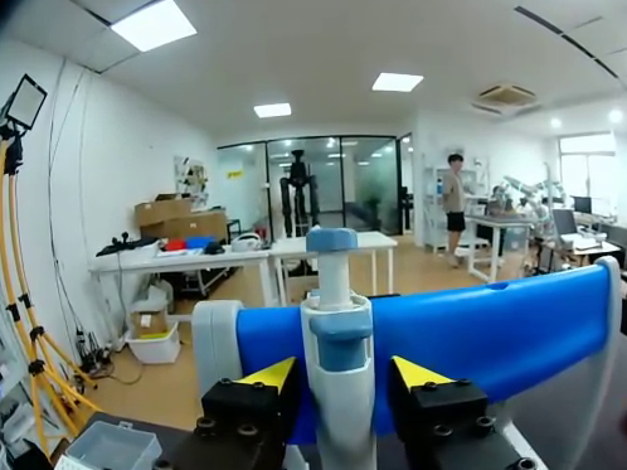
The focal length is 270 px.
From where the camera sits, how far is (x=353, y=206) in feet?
19.085

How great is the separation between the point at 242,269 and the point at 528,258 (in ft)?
13.808

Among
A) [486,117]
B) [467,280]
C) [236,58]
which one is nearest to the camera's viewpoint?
[236,58]

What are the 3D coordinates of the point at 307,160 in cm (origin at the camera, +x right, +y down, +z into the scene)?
(-14.3, -162.0, 569.0)

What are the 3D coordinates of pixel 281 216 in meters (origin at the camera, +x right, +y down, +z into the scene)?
(-0.705, -0.417, 5.850)

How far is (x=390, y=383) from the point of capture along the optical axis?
0.307 ft

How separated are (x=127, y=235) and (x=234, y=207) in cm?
413.5

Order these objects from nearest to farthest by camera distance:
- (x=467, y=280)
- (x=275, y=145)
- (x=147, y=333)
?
(x=147, y=333), (x=467, y=280), (x=275, y=145)

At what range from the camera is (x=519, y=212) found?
267.8 centimetres

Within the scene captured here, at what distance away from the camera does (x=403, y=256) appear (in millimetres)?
4113

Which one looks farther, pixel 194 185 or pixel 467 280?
pixel 194 185

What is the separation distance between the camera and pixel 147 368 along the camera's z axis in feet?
4.987

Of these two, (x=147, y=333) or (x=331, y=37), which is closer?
(x=147, y=333)

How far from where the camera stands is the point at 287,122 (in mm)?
5220

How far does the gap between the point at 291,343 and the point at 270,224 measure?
5.881 m

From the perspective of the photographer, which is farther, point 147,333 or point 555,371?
point 147,333

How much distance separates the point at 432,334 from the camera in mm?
104

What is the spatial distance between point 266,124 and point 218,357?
5701 millimetres

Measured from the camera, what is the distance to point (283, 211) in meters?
3.101

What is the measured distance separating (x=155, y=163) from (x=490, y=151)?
18.159 ft

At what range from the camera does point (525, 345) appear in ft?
0.334

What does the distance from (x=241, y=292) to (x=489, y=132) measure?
16.438 feet

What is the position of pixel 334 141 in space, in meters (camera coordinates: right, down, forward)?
(0.416, -2.041, 5.592)
